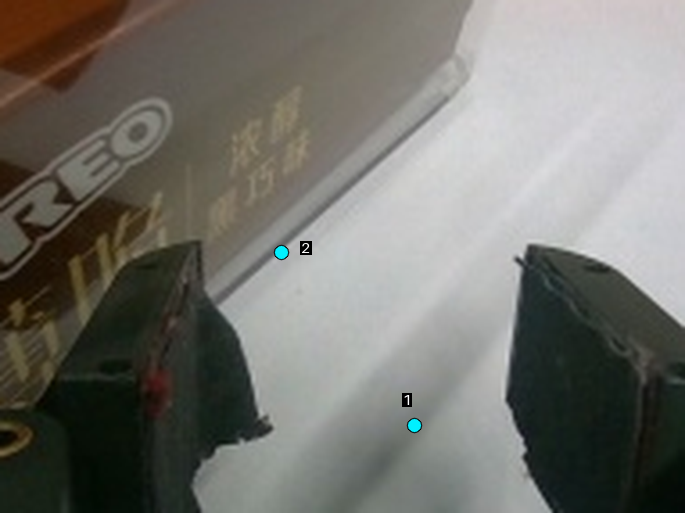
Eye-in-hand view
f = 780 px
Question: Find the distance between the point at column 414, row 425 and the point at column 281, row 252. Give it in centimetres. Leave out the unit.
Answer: 4.0

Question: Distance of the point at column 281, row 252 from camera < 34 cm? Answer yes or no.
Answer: yes

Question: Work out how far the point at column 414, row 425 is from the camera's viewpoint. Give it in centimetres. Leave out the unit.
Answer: 12.5

